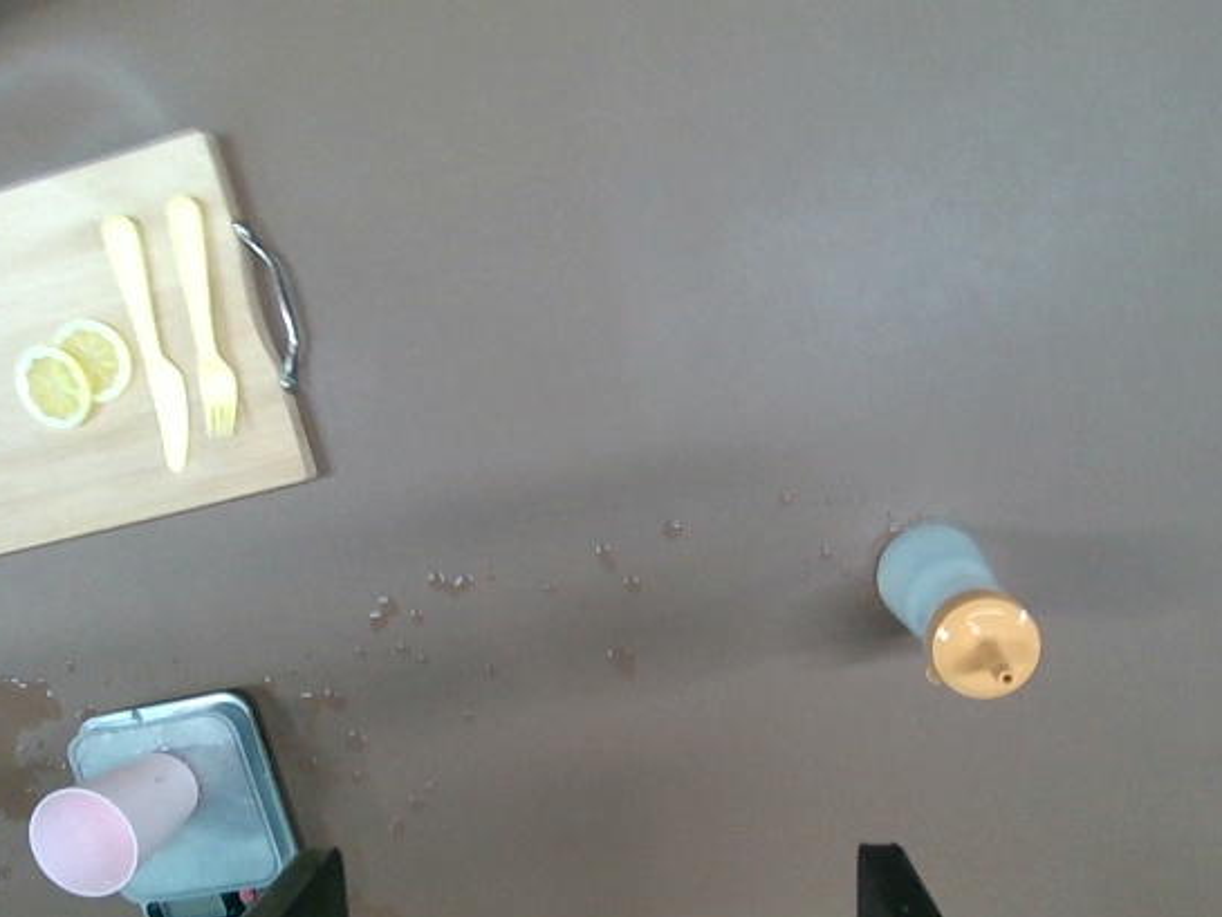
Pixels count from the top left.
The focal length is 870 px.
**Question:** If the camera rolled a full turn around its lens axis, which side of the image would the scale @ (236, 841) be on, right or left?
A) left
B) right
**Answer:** A

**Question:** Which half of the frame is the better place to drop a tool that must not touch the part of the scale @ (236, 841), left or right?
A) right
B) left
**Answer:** A

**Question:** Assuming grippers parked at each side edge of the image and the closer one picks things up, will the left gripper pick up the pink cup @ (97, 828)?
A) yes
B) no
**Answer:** A

